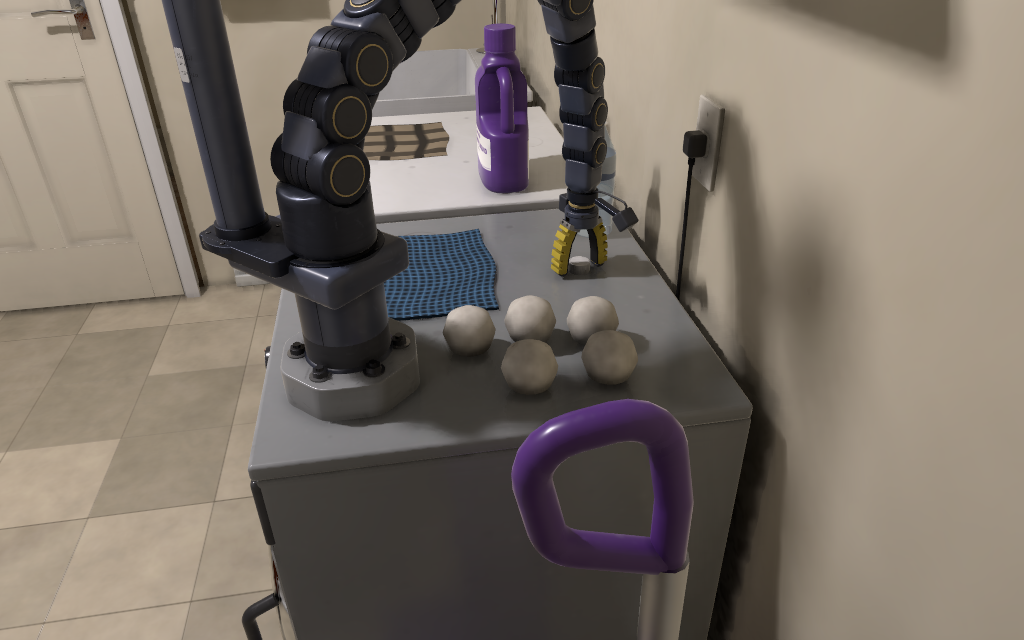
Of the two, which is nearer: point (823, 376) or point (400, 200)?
point (823, 376)

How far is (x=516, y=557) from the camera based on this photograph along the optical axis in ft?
3.040

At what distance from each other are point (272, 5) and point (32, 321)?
142.3 cm

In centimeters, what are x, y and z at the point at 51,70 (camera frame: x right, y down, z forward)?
(-144.7, -78.4, 232.4)

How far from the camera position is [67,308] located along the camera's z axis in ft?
8.977

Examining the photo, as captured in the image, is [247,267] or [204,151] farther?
[247,267]

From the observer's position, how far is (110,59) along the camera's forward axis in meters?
2.335

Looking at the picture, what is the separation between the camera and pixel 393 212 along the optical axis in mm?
1343

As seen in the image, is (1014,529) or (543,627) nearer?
(1014,529)

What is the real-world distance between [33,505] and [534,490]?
1.918m

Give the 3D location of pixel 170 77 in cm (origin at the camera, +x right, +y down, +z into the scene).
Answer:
(-113.2, -80.4, 245.1)

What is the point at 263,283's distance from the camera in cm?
285.9

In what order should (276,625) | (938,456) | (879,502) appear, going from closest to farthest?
(938,456) → (879,502) → (276,625)

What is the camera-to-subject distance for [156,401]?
2.257 metres

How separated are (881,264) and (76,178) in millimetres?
2621

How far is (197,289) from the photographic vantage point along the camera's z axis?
277.6 cm

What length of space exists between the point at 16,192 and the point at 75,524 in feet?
4.230

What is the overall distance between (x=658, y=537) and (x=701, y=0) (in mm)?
746

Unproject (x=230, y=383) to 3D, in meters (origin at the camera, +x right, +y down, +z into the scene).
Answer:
(-0.886, 0.200, 2.328)

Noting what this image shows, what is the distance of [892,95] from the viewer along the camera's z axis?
629 millimetres

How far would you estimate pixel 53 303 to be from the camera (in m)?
2.727

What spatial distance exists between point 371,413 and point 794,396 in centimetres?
48.4

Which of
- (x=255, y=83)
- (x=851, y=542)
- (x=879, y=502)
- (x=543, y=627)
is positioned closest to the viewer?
(x=879, y=502)
